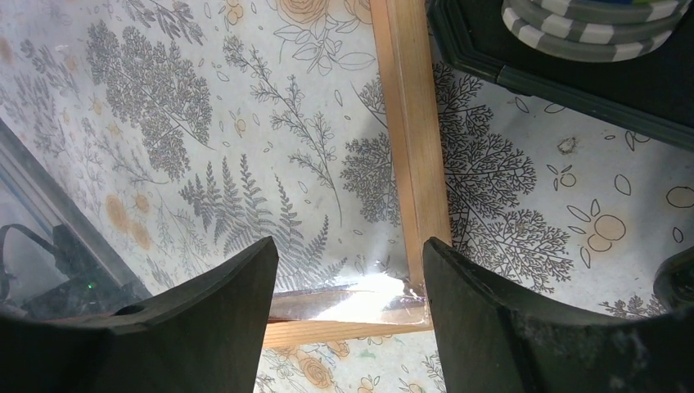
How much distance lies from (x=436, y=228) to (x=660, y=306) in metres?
0.092

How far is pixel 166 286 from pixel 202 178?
146mm

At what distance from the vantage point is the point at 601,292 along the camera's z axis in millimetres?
148

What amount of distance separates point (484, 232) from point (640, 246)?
0.190 ft

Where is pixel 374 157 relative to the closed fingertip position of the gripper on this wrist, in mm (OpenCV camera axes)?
(13, -41, 36)

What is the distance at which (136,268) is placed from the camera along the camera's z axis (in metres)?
0.367

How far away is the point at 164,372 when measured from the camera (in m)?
0.061

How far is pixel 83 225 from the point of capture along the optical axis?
0.407 metres

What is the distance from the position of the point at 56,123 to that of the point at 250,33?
298 millimetres

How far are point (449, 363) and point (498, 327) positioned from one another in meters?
0.043

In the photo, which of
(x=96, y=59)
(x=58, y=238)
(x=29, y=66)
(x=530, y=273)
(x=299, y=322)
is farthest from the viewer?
(x=58, y=238)

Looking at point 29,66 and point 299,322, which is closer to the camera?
point 299,322

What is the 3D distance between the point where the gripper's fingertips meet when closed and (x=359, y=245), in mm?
58

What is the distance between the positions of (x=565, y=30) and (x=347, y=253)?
6.25 inches

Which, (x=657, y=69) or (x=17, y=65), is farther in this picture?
(x=17, y=65)

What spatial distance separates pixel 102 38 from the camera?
277 millimetres

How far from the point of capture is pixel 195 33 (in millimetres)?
224

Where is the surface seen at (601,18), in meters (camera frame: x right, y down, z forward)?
(0.056, -0.041, 0.078)

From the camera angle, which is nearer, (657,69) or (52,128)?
(657,69)

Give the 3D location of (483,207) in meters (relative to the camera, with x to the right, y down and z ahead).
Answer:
(0.061, 0.003, 0.163)

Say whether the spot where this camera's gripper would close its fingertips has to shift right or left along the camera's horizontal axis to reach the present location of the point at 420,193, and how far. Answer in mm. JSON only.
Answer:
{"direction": "right", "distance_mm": 33}

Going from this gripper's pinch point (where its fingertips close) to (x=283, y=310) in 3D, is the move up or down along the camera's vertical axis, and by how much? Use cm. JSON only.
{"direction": "down", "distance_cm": 5.1}

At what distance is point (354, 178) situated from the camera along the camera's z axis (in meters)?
0.195

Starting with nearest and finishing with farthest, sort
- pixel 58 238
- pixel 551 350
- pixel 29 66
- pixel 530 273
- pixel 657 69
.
pixel 551 350, pixel 657 69, pixel 530 273, pixel 29 66, pixel 58 238

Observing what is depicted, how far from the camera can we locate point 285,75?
0.198 m

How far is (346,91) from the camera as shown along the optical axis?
0.595ft

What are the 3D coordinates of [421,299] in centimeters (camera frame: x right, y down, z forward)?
(3.8, 5.2, 18.8)
